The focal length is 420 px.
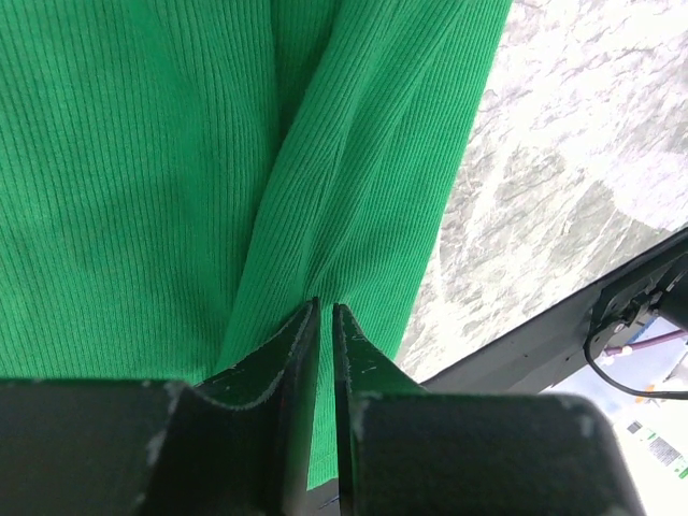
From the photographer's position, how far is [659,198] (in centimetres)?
27.9

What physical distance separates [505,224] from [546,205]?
0.092 feet

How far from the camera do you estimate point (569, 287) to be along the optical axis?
28.4 cm

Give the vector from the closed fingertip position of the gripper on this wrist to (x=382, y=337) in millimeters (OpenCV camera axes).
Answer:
(23, 15, 33)

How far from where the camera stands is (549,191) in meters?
0.205

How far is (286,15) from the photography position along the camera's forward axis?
10.1 centimetres

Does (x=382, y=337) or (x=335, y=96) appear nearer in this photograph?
(x=335, y=96)

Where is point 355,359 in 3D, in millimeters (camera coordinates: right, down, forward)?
(3, 22, 93)

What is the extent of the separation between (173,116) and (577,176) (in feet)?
0.636

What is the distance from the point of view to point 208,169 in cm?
11.0

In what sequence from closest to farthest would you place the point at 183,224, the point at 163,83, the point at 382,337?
1. the point at 163,83
2. the point at 183,224
3. the point at 382,337

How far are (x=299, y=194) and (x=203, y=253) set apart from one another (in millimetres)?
34

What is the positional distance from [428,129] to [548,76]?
0.208 ft

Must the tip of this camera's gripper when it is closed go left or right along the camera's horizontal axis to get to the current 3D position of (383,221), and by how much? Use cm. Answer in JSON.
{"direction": "right", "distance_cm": 2.0}

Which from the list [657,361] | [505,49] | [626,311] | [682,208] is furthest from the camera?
[657,361]

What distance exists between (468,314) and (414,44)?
155mm

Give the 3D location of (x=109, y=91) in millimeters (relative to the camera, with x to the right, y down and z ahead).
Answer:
(-51, -37, 91)

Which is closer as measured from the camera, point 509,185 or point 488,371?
point 509,185

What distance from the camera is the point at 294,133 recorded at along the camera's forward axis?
0.114 meters

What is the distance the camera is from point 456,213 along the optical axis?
0.177m

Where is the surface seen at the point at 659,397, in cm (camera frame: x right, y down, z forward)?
(23.8, 10.3, 31.3)

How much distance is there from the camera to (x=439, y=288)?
0.203 meters

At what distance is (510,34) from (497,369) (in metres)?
0.223

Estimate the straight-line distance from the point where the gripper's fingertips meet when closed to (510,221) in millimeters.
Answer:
107

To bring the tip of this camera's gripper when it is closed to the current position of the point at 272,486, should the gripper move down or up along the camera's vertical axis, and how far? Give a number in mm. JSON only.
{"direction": "down", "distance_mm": 17}

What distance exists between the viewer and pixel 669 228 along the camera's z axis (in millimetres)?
321
